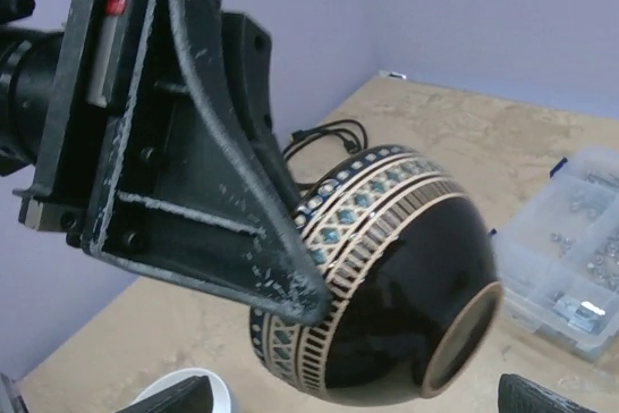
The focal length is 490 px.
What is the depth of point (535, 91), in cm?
65.6
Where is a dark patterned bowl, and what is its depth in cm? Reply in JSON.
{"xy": [388, 222], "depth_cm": 16.2}
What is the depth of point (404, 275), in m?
0.162
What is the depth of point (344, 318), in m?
0.160
